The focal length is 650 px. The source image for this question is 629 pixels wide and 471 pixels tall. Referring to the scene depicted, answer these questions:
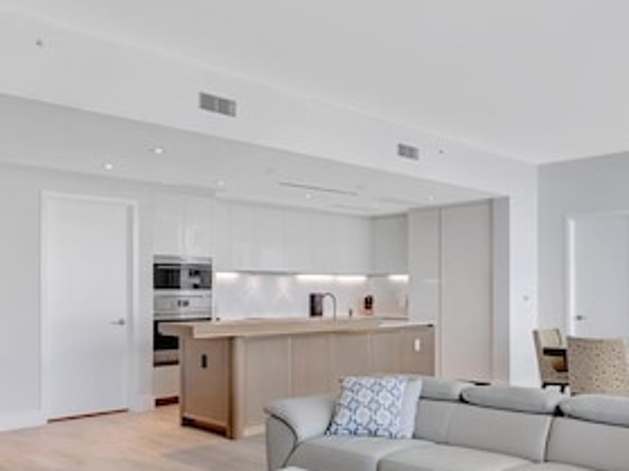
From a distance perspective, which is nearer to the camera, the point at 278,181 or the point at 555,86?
the point at 555,86

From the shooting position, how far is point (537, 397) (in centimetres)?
333

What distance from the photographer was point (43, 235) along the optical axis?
642 cm

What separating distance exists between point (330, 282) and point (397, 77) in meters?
5.27

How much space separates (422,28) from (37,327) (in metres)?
4.47

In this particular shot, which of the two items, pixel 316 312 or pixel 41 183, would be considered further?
pixel 316 312

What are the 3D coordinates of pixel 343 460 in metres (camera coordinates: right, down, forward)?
(0.16, 1.21, 3.38)

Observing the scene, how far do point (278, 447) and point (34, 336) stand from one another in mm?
3372

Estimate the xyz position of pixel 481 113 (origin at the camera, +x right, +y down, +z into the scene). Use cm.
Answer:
(147, -105, 576)

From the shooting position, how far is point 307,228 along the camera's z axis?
9.13 m

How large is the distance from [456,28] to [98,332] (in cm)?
474

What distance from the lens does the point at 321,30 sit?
13.0 feet

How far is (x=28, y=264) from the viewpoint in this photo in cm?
621

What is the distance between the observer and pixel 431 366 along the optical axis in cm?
814

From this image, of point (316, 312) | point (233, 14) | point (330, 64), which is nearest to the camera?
point (233, 14)

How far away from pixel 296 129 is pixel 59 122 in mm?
1713

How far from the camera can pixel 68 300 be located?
659 cm

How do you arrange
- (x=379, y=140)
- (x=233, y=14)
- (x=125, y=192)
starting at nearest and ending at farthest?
(x=233, y=14), (x=379, y=140), (x=125, y=192)

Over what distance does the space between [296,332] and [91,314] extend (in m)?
2.21

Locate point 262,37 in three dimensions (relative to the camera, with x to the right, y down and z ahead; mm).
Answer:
(-304, -1189, 4090)

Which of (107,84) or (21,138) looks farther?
(21,138)

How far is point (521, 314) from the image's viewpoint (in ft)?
24.9

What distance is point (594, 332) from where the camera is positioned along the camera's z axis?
23.8ft
